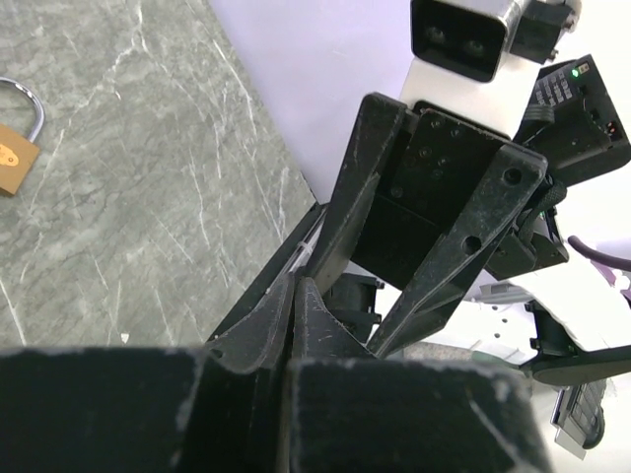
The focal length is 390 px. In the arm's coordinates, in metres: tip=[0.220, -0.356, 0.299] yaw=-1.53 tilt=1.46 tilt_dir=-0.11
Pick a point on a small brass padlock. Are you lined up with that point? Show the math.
Small brass padlock: at (18, 150)
Spot straight below the gripper: (10, 360)
Offset right in the picture ~ -0.058 m, after correcting for the viewing angle (in raw pixels, the point is right of the landing spot)
Offset up in the picture ~ 0.159 m
Picture right, in the arm's axes = (cos(yaw), sin(yaw)) = (cos(-1.53), sin(-1.53)) = (0.041, -0.999)
Picture up, in the arm's axes = (-sin(yaw), cos(yaw)) = (0.999, 0.041)
Move = offset right * picture right + offset up * picture up = -0.058 * (0.041, -0.999) + 0.159 * (0.999, 0.041) = (0.156, 0.064) m
Goal = tip + move = (0.220, -0.356) + (0.156, 0.064) = (0.376, -0.292) m
Distance to move = sqrt(0.156**2 + 0.064**2) = 0.169 m
Lined up (within 0.02 m)? 0.169 >= 0.02, so no
